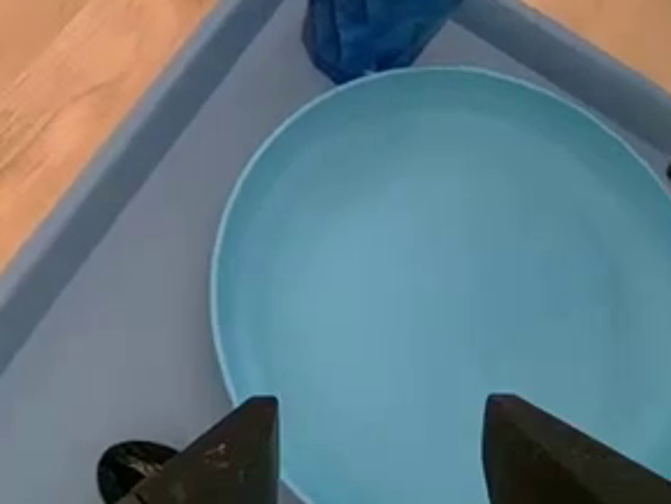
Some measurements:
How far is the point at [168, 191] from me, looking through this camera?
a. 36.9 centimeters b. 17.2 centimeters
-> a
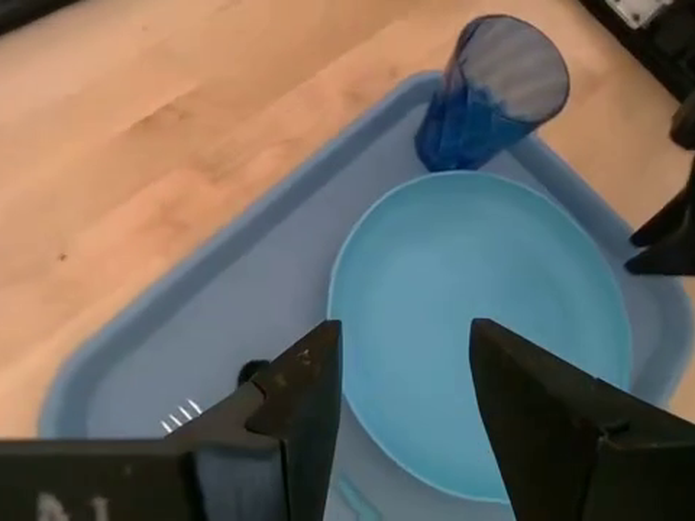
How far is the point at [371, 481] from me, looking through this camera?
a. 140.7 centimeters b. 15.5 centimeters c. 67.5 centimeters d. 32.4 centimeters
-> d
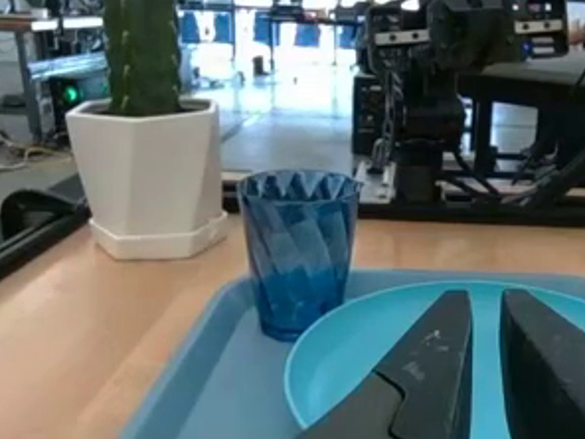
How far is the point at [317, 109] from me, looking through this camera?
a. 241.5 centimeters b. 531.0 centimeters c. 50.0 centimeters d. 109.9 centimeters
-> b
